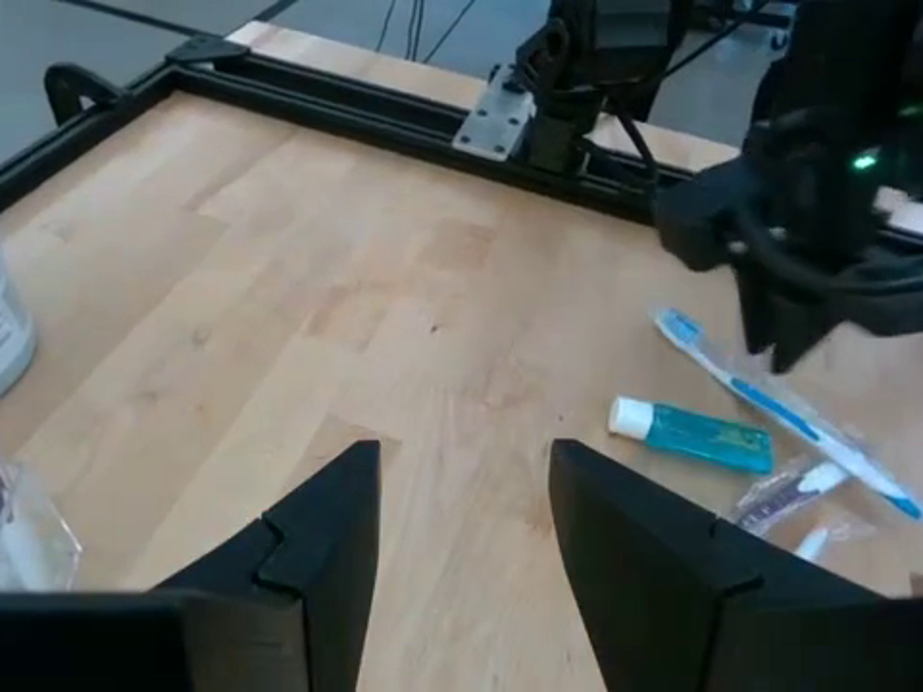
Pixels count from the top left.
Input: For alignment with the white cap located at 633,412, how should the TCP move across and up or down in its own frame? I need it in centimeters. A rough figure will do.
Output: To center the white cap located at 633,412 on the tool axis, the gripper moves 13 centimeters to the right and 10 centimeters down.
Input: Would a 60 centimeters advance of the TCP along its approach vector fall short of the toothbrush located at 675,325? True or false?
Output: false
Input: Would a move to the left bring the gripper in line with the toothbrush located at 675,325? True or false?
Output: false
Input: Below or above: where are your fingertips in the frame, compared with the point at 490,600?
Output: In the frame, the fingertips are above the point at 490,600.
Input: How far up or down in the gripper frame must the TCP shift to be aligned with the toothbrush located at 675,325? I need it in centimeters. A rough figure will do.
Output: The up/down offset of the toothbrush located at 675,325 from the tool axis, in the end effector's frame, is 8 centimeters down.
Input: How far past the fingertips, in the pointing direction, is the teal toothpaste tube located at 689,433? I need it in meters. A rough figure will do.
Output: About 0.23 meters, forward only.
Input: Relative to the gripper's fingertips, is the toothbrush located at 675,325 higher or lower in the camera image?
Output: In the camera image, the toothbrush located at 675,325 appears higher than the gripper's fingertips.
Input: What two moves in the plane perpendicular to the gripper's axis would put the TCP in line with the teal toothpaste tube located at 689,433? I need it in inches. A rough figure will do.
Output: Go 6 inches to the right and 4 inches down.
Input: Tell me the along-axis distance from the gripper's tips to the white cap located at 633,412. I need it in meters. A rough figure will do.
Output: Still 0.24 meters.
